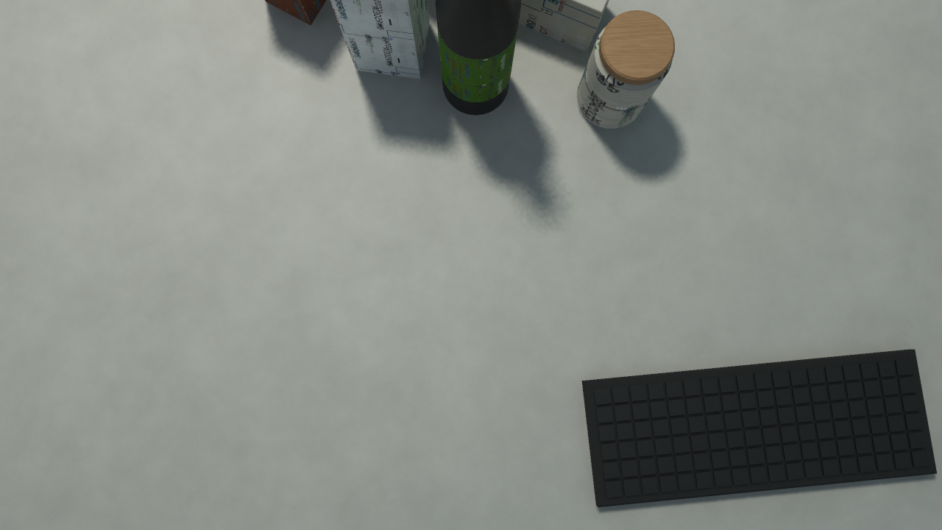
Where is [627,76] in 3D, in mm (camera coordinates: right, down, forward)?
(147, -178, 672)

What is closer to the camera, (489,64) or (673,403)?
(489,64)

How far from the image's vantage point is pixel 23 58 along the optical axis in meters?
0.815

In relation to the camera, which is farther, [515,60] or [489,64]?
[515,60]

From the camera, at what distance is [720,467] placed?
744mm

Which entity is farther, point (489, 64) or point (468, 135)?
point (468, 135)

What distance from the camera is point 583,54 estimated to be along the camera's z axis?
0.820 meters

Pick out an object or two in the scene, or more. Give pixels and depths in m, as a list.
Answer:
- jar [625, 68]: 0.672 m

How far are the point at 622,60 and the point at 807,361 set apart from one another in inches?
14.80

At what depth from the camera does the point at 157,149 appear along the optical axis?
80.1cm

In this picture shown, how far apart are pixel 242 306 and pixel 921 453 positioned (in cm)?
73.5

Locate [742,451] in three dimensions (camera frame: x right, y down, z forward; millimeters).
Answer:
(284, 195, 743)

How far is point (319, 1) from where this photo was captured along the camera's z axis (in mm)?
812

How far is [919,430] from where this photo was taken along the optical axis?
2.461 ft

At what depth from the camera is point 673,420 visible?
0.747 m

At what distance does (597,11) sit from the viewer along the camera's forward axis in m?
0.728

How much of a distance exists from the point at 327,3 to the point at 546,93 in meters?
0.275

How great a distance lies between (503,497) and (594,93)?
0.433 m
